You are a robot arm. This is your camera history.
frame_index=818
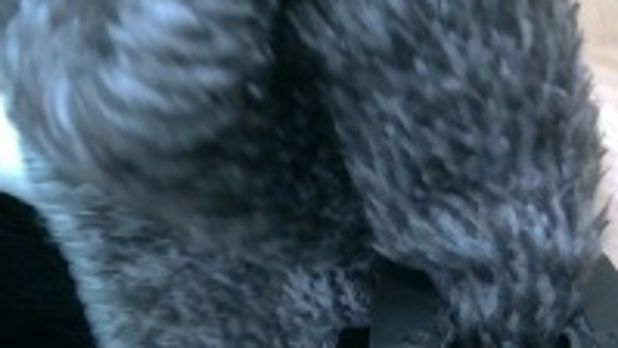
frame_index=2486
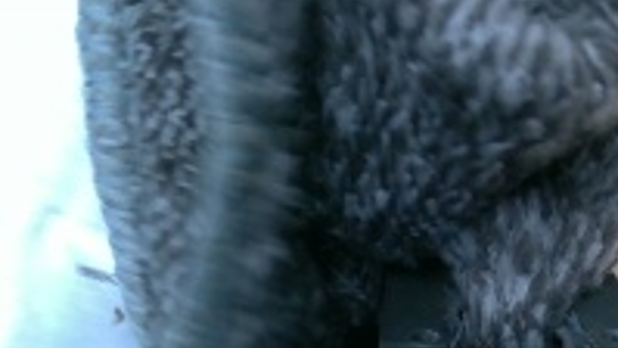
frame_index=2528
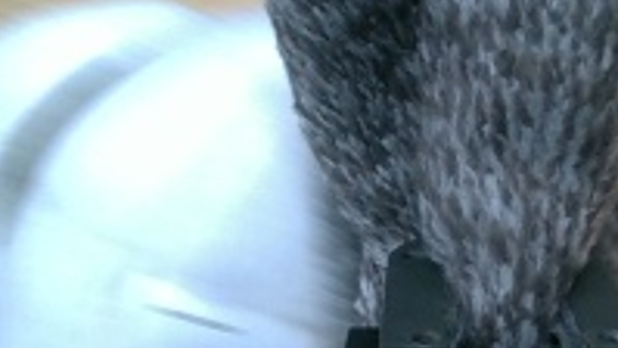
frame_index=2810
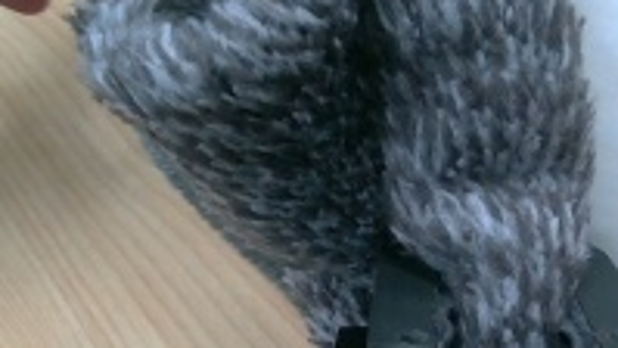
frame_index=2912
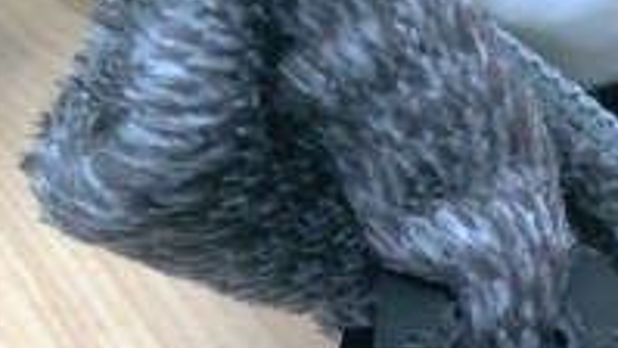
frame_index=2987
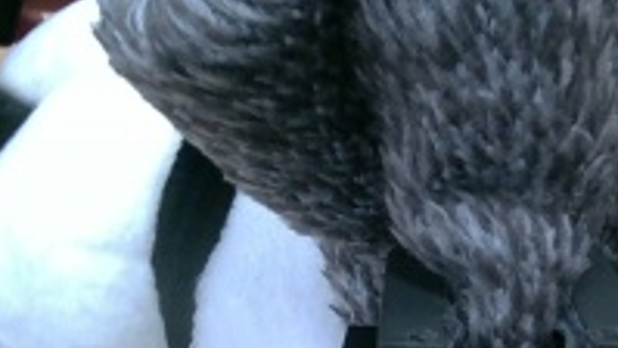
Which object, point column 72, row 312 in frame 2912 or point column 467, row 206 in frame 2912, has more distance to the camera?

Point column 72, row 312 in frame 2912 lies farther out.

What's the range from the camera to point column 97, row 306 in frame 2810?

25.6 centimeters from the camera.

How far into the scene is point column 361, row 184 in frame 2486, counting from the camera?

I'd estimate 9.1 centimeters.

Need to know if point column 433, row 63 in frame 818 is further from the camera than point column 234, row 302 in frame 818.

no

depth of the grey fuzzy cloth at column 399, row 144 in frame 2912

Roughly 8.8 centimeters.

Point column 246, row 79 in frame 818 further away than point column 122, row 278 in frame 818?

no

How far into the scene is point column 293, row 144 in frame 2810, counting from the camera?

That's 9.2 centimeters.

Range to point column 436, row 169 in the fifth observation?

It's roughly 8.7 centimeters from the lens.

